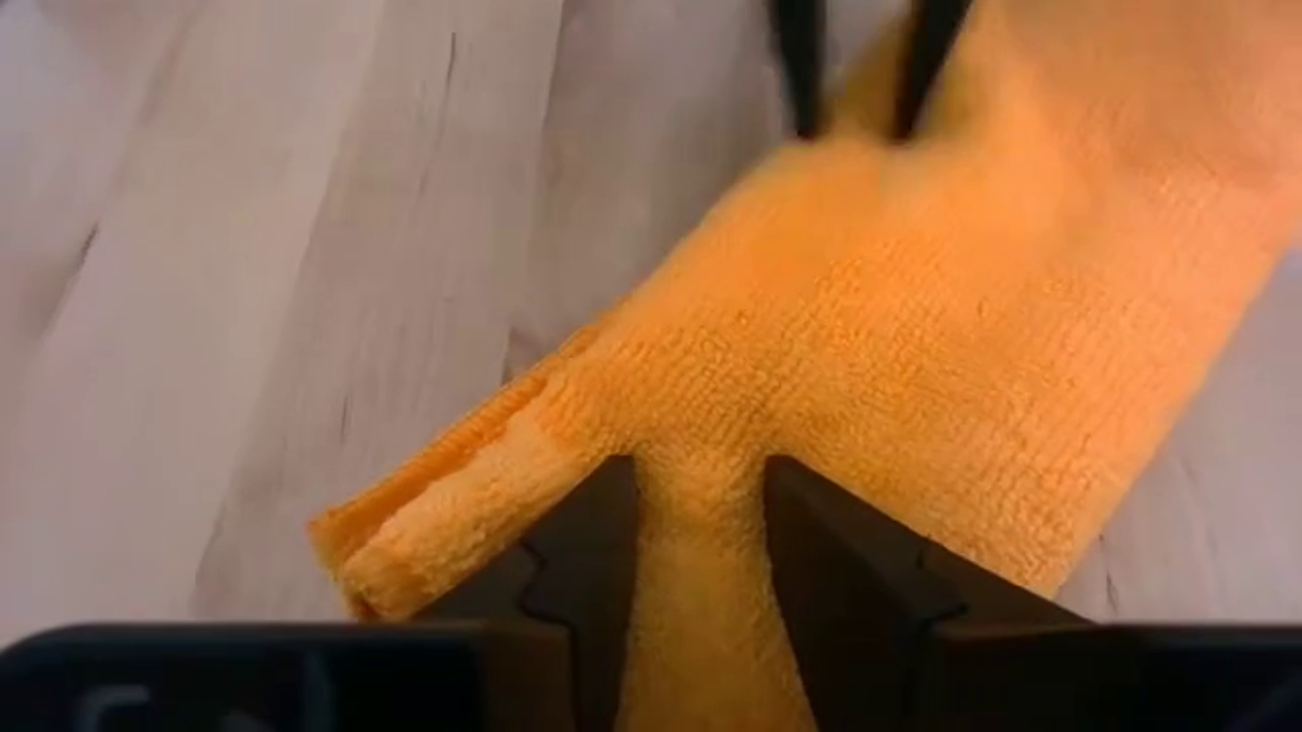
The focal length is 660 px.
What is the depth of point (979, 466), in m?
0.107
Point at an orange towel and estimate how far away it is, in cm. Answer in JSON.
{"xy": [938, 314], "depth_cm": 11.8}
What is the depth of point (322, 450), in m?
0.113
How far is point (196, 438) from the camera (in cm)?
11.4
